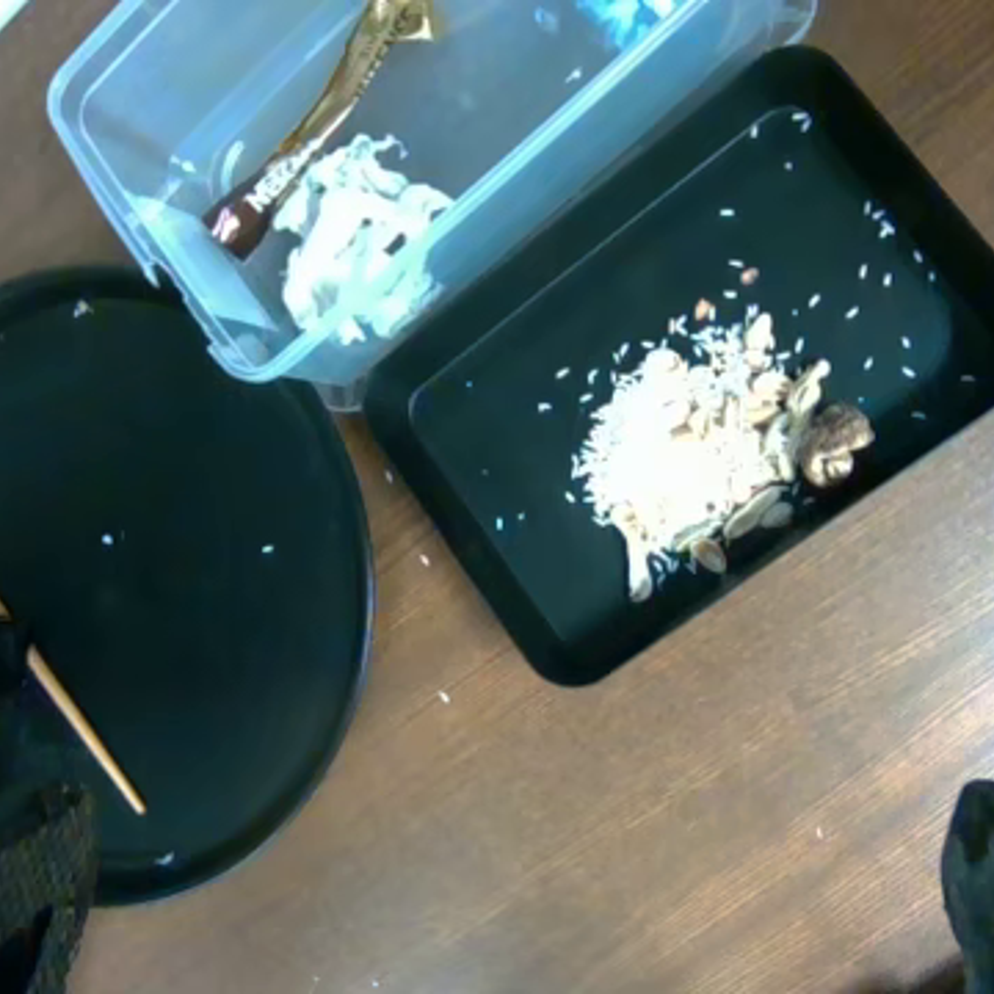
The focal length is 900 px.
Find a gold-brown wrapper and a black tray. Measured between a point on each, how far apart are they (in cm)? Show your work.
Gold-brown wrapper: at (249, 202), depth ≈ 45.9 cm
Black tray: at (757, 189), depth ≈ 43.6 cm
Gap across the image ≈ 25.4 cm
Depth gap = 45.9 − 43.6 = 2.3 cm
Distance = √(gap across the image² + depth gap²) = √(25.4² + 2.3²) = 25.5 cm
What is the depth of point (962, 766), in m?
0.412
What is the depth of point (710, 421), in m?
0.434
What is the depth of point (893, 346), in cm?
41.9
